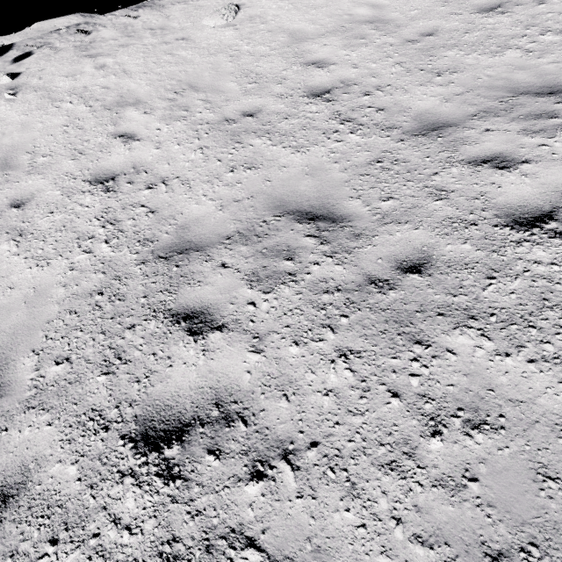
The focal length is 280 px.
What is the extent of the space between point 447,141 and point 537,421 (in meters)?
3.65

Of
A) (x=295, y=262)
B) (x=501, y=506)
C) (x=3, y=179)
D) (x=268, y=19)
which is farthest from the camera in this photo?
(x=268, y=19)

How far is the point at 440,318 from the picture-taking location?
98.2 inches

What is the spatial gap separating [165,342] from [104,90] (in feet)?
20.9

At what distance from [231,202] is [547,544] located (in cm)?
427

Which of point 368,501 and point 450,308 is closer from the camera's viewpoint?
point 368,501

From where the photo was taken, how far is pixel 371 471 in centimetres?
193

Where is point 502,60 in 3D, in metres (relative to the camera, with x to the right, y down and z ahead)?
(3.93, -3.91, 4.98)

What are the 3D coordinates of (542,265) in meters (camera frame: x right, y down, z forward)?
(2.44, -0.14, 2.62)

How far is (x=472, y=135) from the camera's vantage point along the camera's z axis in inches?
156

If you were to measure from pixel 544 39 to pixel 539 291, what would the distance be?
5653mm

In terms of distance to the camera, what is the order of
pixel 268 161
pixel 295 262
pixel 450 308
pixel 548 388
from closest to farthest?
pixel 548 388
pixel 450 308
pixel 295 262
pixel 268 161

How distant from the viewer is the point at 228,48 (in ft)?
22.0

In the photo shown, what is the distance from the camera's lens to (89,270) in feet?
12.2

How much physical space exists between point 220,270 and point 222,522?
2.27 metres

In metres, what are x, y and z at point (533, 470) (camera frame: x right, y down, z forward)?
(1.61, 1.20, 1.79)

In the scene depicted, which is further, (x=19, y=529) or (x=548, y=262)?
(x=548, y=262)

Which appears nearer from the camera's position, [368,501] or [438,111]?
[368,501]

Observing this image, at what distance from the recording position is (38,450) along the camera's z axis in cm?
241

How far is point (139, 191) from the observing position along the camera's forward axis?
4383mm

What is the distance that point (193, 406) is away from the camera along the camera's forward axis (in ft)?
7.89

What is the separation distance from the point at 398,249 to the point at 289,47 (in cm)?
599

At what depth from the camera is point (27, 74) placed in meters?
6.91
